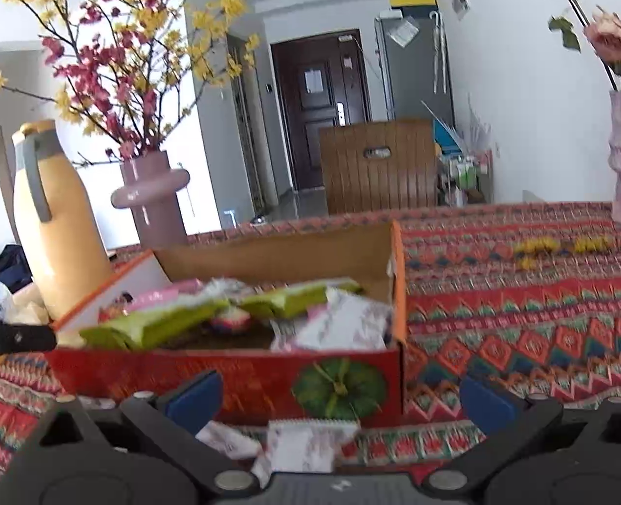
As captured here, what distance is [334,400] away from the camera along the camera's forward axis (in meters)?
0.207

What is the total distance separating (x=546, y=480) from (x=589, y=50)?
3.579 ft

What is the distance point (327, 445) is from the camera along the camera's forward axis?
187mm

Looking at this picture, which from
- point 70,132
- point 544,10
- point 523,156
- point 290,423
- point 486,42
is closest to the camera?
point 290,423

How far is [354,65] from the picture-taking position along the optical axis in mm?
4261

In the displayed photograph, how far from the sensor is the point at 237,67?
0.674 metres

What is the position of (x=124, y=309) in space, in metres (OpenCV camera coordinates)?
(-0.206, 0.058, 0.360)

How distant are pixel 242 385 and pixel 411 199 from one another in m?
1.059

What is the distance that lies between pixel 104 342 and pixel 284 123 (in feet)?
15.698

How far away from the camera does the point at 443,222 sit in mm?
575

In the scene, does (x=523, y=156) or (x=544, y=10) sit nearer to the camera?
(x=544, y=10)

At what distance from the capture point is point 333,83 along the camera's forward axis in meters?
4.397

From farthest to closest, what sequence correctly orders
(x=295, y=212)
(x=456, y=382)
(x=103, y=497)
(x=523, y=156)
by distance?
(x=295, y=212)
(x=523, y=156)
(x=456, y=382)
(x=103, y=497)

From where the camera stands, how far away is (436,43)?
2521mm

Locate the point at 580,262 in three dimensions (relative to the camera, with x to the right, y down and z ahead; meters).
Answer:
(0.335, 0.005, 0.363)

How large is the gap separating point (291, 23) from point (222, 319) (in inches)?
185.48

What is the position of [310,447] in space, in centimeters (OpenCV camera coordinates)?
(-0.2, 11.1, 18.8)

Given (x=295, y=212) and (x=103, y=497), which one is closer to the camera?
(x=103, y=497)

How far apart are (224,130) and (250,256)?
120.26 inches

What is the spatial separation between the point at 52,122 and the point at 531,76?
4.776 feet

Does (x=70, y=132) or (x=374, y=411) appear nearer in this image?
(x=374, y=411)

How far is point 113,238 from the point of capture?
126.43 inches

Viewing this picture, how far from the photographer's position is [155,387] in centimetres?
23.7
